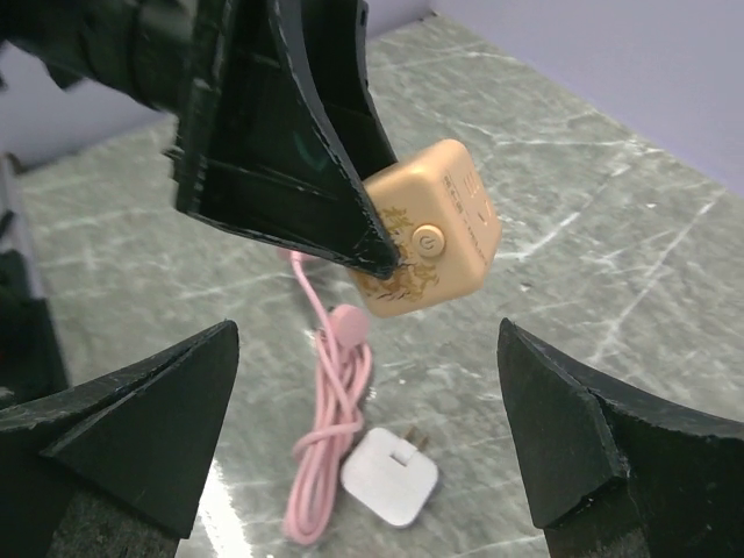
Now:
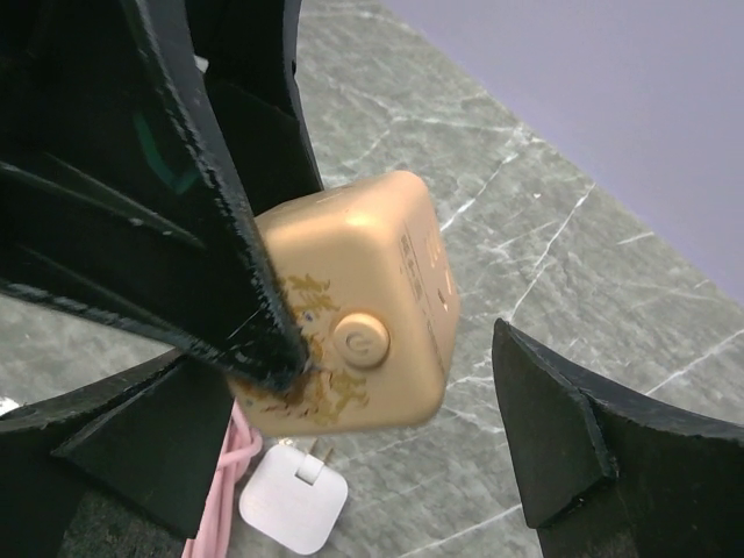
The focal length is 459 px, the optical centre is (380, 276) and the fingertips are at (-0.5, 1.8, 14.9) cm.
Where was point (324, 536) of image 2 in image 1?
[414, 512]
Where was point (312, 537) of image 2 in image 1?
[402, 512]
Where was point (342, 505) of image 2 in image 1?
[431, 488]
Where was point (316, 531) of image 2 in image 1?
[407, 507]
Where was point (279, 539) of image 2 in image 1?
[374, 510]
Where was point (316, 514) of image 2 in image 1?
[407, 492]
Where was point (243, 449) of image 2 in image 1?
[347, 424]
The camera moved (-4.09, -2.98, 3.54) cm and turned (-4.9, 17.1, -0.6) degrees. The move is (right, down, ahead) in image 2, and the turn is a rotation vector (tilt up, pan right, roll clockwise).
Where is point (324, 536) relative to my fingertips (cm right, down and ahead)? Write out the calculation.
In image 1: (414, 512)
Lens distortion: small
Without the rotation = (414, 512) rotated by (4.9, -17.1, 0.6) degrees = (274, 469)
Disparity in y = 469 - 536 = -67 px
Pixels from centre = 469 - 276 = 193 px
Depth = (focal length × move down - pixels from centre × move ahead) / disparity = (459 × (-2.98) - 193 × 3.54) / (-67) = (-1367.82 - 683.22) / (-67) = -2051.04 / (-67) = 30.6 cm
Right of the camera ≈ -3.8 cm
Down from the camera ≈ 17.5 cm
Offset = (right, down, depth) - fingertips = (-3.8, 17.5, 30.6) - (-0.5, 1.8, 14.9) = (-3.3, 15.7, 15.7) cm
Would closing now pinch that exact spot? no
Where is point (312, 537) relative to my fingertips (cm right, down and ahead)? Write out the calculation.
In image 1: (402, 512)
Lens distortion: small
Without the rotation = (402, 512) rotated by (4.9, -17.1, 0.6) degrees = (262, 470)
Disparity in y = 470 - 537 = -67 px
Pixels from centre = 470 - 276 = 194 px
Depth = (focal length × move down - pixels from centre × move ahead) / disparity = (459 × (-2.98) - 194 × 3.54) / (-67) = (-1367.82 - 686.76) / (-67) = -2054.58 / (-67) = 30.7 cm
Right of the camera ≈ -4.6 cm
Down from the camera ≈ 17.6 cm
Offset = (right, down, depth) - fingertips = (-4.6, 17.6, 30.7) - (-0.5, 1.8, 14.9) = (-4.1, 15.8, 15.8) cm
Would closing now pinch that exact spot? no
